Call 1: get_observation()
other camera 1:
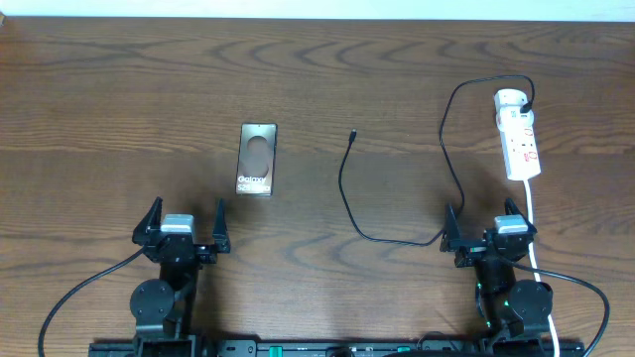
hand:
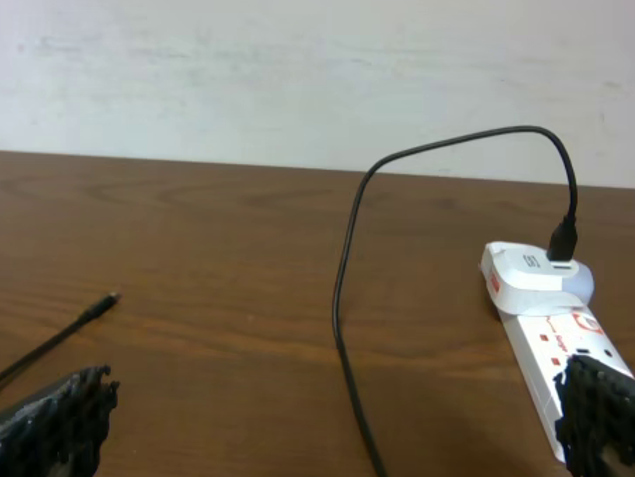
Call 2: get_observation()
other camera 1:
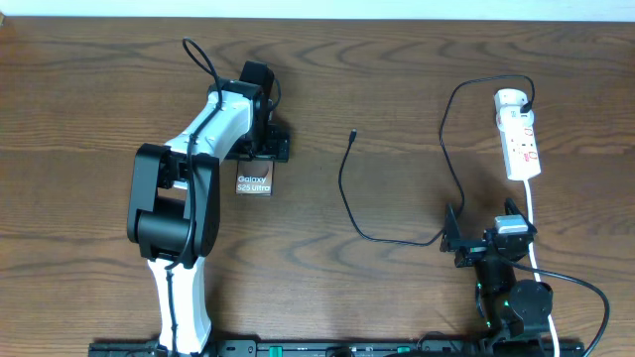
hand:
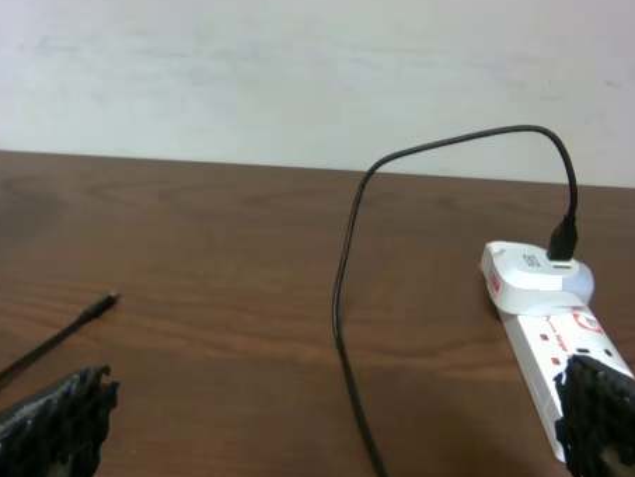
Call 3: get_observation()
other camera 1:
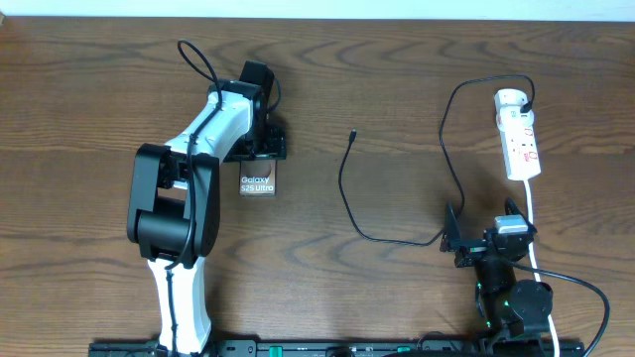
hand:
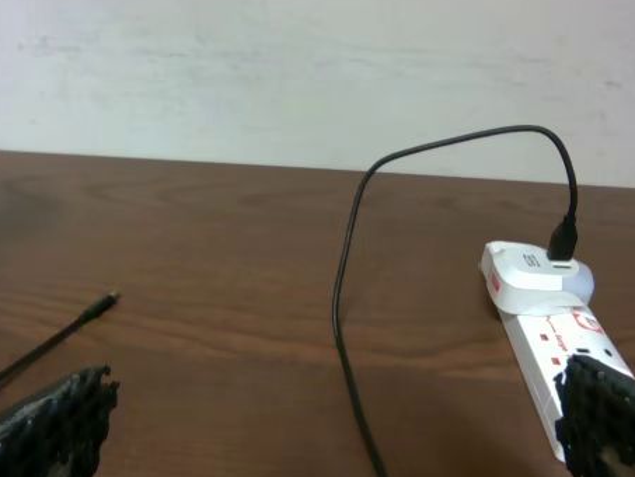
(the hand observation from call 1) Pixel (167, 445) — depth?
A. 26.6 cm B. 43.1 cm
A
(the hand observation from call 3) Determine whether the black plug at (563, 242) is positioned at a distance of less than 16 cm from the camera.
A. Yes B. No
B
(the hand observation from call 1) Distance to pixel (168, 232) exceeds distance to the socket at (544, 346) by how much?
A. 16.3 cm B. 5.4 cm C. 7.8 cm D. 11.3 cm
A
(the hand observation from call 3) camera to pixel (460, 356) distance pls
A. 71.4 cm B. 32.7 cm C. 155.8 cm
B
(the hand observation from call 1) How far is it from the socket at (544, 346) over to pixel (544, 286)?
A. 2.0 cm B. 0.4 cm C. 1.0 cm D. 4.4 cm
D
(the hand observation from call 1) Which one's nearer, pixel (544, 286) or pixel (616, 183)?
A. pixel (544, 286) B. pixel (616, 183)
A
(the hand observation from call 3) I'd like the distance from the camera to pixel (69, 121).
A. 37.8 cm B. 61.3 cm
B
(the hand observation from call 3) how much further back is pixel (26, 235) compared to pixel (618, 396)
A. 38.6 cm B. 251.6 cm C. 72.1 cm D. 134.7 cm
A
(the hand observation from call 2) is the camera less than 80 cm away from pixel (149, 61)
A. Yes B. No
A
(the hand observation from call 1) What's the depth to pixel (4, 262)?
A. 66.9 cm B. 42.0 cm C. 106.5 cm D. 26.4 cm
B
